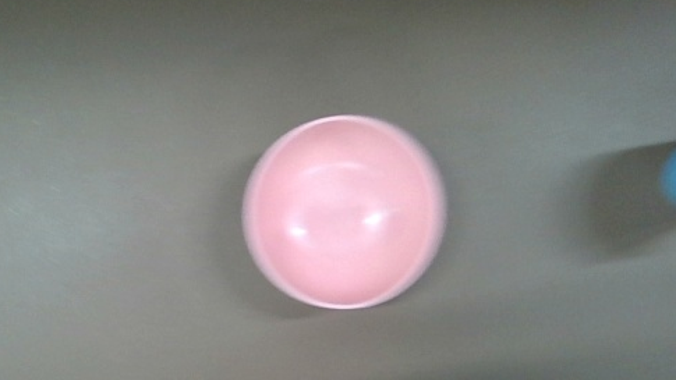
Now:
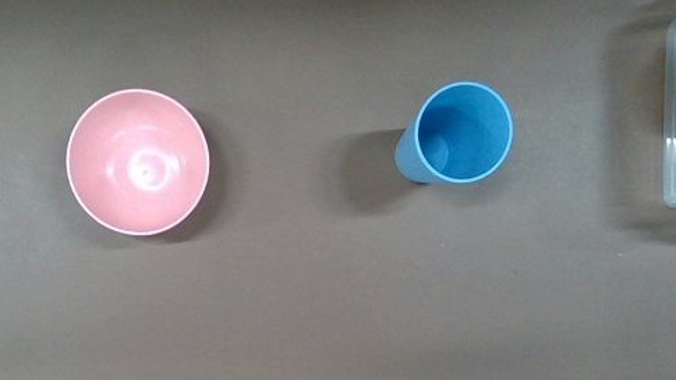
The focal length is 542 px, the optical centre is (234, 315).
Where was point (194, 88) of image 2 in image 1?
[393, 107]
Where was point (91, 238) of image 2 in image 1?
[264, 307]
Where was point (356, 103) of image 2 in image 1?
[608, 113]
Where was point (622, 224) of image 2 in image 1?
out of view
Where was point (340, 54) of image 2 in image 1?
[587, 50]
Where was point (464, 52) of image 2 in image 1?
out of view
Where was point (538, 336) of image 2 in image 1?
out of view
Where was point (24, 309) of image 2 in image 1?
out of view
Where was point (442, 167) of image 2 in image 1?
out of view
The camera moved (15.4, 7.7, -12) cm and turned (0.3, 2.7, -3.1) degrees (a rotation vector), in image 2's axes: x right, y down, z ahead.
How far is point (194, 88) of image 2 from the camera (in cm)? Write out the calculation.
Same point in image 1: (393, 107)
Lens distortion: small
Corrected for the turn = (393, 107) rotated by (-0.3, -2.7, 3.1) degrees = (376, 121)
Parallax in x = 376 - 194 = 182 px
Pixels from centre = 376 - 234 = 142 px
Depth = (focal length · move right - pixels from centre · move ahead) / parallax = (542 · 15.4 - 142 · (-12)) / 182 = (8346.8 - (-1704)) / 182 = 10050.8 / 182 = 55.2 cm
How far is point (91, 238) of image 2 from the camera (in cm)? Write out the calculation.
Same point in image 1: (264, 307)
Lens distortion: small
Corrected for the turn = (264, 307) rotated by (-0.3, -2.7, 3.1) degrees = (239, 311)
Parallax in x = 239 - 91 = 148 px
Pixels from centre = 239 - 234 = 5 px
Depth = (focal length · move right - pixels from centre · move ahead) / parallax = (542 · 15.4 - 5 · (-12)) / 148 = (8346.8 - (-60)) / 148 = 8406.8 / 148 = 56.8 cm
